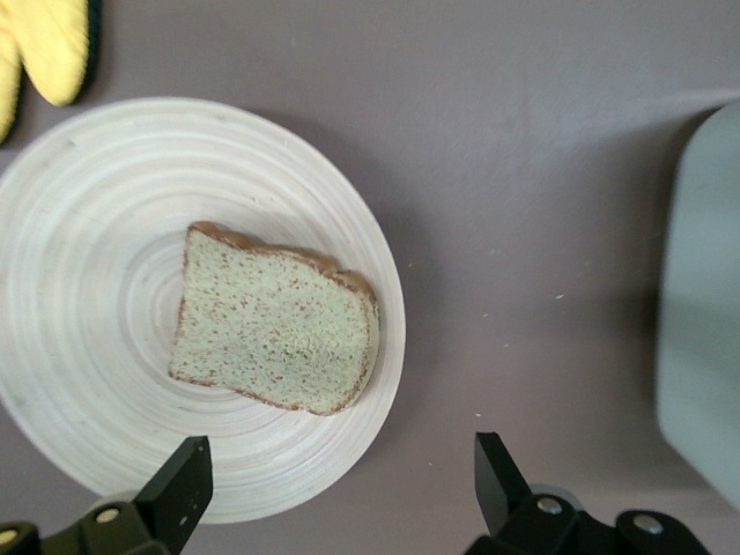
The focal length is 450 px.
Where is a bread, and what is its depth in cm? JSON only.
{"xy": [275, 330], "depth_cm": 30.8}
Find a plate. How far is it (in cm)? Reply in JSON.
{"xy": [93, 231], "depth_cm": 31.4}
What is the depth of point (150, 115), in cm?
27.9
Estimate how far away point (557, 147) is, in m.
0.304
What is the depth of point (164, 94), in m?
0.317
